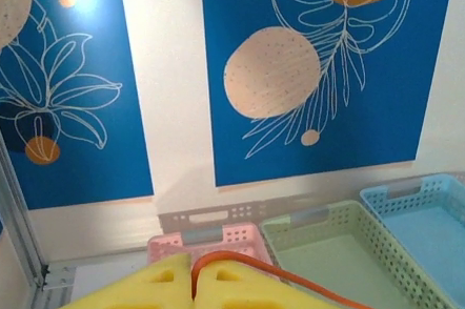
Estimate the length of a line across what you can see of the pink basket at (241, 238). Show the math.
Physical span ≈ 21.4 cm
Opposite edges: (148, 243), (264, 243)
Apparent span = 264 − 148 = 116 px
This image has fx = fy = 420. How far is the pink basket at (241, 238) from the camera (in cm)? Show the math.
Depth = focal length × physical span / apparent span = 420 × 21.4 / 116 = 77.5 cm
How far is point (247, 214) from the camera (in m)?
0.874
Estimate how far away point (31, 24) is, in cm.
64.2
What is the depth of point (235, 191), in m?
0.839
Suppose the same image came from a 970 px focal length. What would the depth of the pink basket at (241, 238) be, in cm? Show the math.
Depth = focal length × physical span / apparent span = 970 × 21.4 / 116 = 178.9 cm
